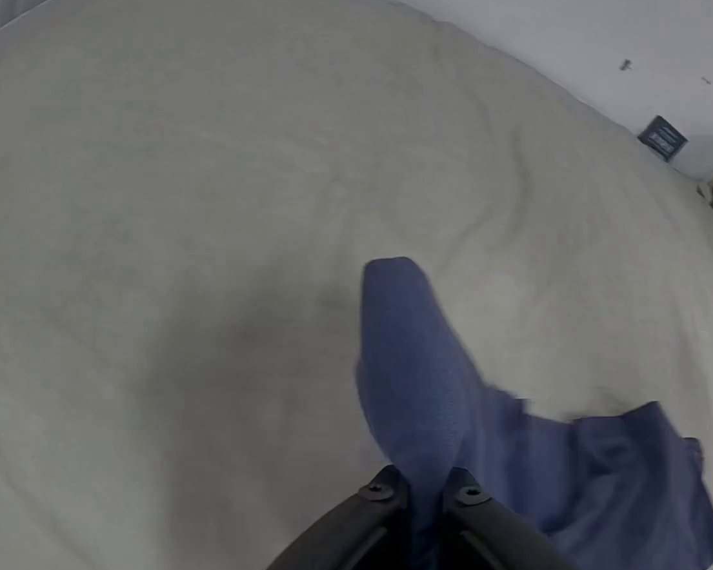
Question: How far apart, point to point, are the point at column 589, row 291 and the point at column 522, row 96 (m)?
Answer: 0.482 m.

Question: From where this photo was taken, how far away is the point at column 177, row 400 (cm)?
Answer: 20.1 cm.

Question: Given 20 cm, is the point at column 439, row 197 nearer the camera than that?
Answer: No.

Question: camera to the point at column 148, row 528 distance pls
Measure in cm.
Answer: 15.7 cm.

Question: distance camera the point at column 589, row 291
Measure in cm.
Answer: 35.6 cm.

